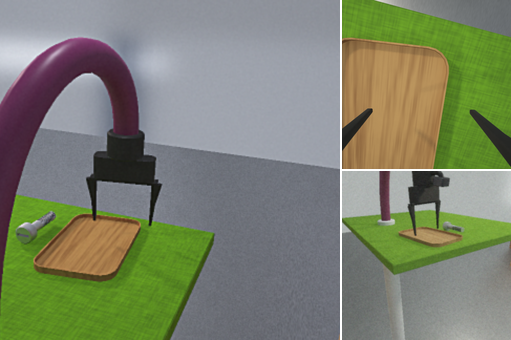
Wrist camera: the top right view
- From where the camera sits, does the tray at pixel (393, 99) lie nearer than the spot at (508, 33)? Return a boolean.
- true
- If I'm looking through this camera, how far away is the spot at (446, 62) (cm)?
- I'd say 16.4 centimeters.
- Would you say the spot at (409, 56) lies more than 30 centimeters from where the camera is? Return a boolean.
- false
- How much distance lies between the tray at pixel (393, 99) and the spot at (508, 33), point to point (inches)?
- Somewhere around 46.5 inches.
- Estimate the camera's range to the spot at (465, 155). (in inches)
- I'd estimate 7.9 inches.
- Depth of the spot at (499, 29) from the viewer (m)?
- 1.061 meters.
